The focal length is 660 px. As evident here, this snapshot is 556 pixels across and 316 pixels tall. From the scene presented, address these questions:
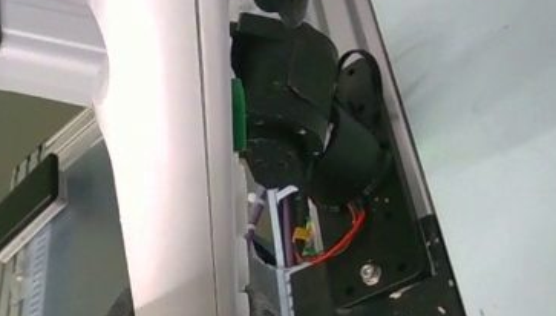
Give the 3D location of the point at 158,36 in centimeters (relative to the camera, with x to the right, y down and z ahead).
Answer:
(-1.6, -1.6, 8.9)

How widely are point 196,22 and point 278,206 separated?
0.460 meters

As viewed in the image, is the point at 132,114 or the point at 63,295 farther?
the point at 63,295

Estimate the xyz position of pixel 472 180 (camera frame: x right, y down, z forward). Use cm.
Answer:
(12.2, 1.5, 43.9)

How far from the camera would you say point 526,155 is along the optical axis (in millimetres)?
423

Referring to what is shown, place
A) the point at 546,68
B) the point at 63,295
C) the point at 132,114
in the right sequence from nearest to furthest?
1. the point at 132,114
2. the point at 546,68
3. the point at 63,295

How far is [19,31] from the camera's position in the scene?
38.8 cm

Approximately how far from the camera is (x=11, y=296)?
78.9 centimetres

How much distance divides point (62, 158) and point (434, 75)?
53.9 cm

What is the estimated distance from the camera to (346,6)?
600 millimetres

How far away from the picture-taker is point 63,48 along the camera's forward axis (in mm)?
391

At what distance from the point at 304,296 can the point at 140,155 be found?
400 mm

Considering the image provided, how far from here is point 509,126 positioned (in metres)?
0.440

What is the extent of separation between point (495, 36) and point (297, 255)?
0.675 feet

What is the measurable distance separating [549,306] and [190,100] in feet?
1.088

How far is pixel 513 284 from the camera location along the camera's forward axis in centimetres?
38.8

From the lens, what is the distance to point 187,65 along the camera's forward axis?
0.297ft

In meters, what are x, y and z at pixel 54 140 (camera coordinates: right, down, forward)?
(-0.316, -0.025, 0.905)

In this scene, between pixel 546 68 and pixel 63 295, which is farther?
pixel 63 295

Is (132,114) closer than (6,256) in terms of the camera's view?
Yes

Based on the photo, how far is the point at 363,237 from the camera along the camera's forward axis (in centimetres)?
46.3

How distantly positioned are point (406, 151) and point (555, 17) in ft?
0.407

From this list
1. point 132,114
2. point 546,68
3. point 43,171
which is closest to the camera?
point 132,114
